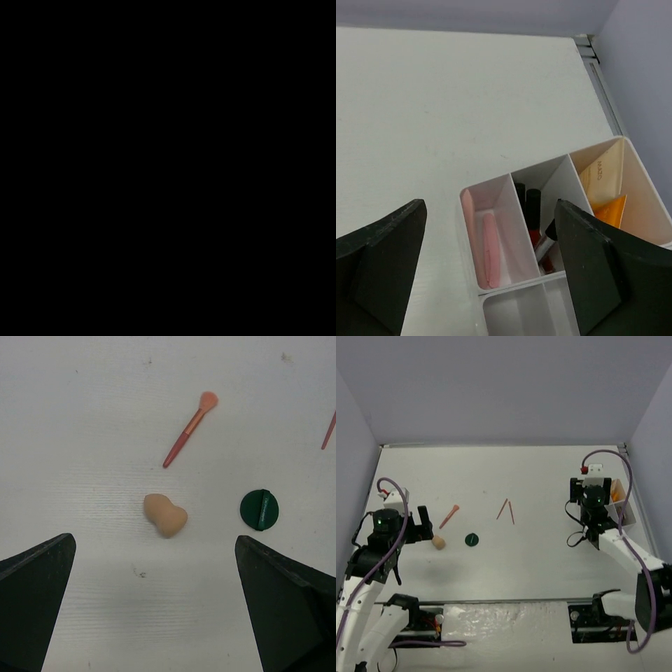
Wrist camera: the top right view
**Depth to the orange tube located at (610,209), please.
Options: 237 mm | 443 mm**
237 mm

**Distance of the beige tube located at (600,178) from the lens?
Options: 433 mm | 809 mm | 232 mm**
232 mm

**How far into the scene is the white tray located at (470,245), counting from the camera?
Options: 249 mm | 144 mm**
249 mm

